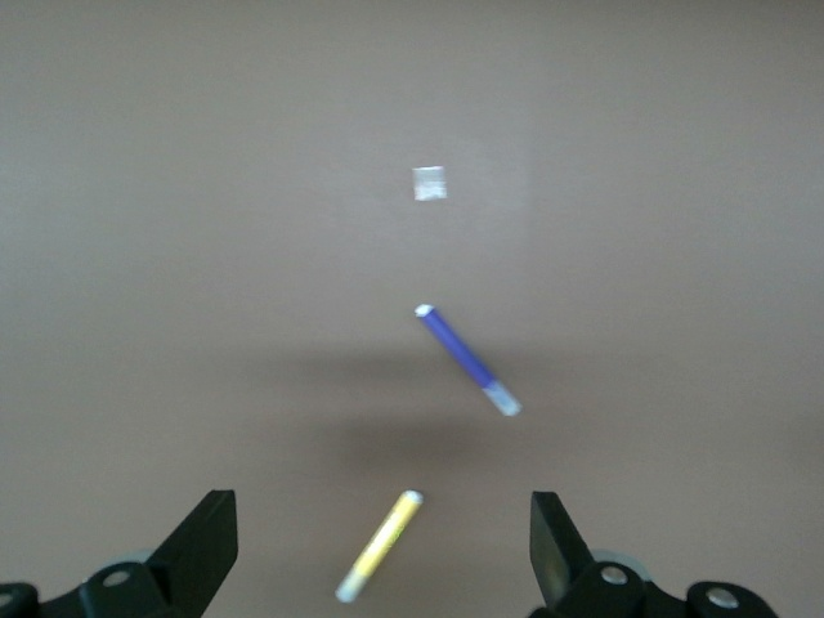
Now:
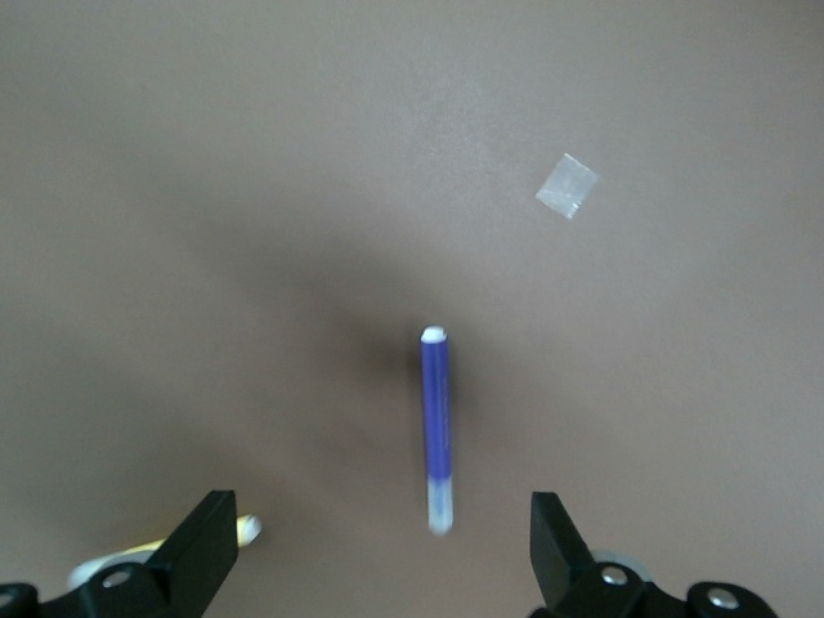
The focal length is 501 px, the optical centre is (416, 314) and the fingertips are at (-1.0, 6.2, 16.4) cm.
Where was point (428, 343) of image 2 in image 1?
[424, 316]
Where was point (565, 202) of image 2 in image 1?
[435, 191]
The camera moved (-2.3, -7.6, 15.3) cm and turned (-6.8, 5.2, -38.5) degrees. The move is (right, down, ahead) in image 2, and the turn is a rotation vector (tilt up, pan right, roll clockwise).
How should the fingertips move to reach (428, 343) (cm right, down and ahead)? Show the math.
Same point in image 1: (424, 316)
Lens distortion: small
Corrected for the turn = (424, 316) rotated by (6.8, -5.2, 38.5) degrees = (398, 250)
Parallax in y = 250 - 343 = -93 px
Pixels from centre = 250 - 314 = -64 px
Depth = (focal length · move down - pixels from centre · move ahead) / parallax = (501 · (-7.6) - (-64) · 15.3) / (-93) = (-3807.6 - (-979.2)) / (-93) = -2828.4 / (-93) = 30.4 cm
Right of the camera = (x - centre x) · depth / focal length = (428 - 416) · 30.4 / 501 = 0.7 cm
Down from the camera = (y - centre y) · depth / focal length = (343 - 314) · 30.4 / 501 = 1.8 cm
Offset = (right, down, depth) - fingertips = (0.7, 1.8, 30.4) - (-1.0, 6.2, 16.4) = (1.7, -4.4, 14.0) cm
Would closing now pinch that exact spot? no
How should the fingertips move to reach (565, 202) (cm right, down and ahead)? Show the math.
Same point in image 1: (435, 191)
Lens distortion: small
Corrected for the turn = (435, 191) rotated by (6.8, -5.2, 38.5) degrees = (487, 157)
Parallax in x = 487 - 565 = -78 px
Pixels from centre = 487 - 416 = 71 px
Depth = (focal length · move right - pixels from centre · move ahead) / parallax = (501 · (-2.3) - 71 · 15.3) / (-78) = (-1152.3 - 1086.3) / (-78) = -2238.6 / (-78) = 28.7 cm
Right of the camera = (x - centre x) · depth / focal length = (565 - 416) · 28.7 / 501 = 8.5 cm
Down from the camera = (y - centre y) · depth / focal length = (202 - 314) · 28.7 / 501 = -6.4 cm
Offset = (right, down, depth) - fingertips = (8.5, -6.4, 28.7) - (-1.0, 6.2, 16.4) = (9.5, -12.6, 12.3) cm
Would closing now pinch that exact spot? no
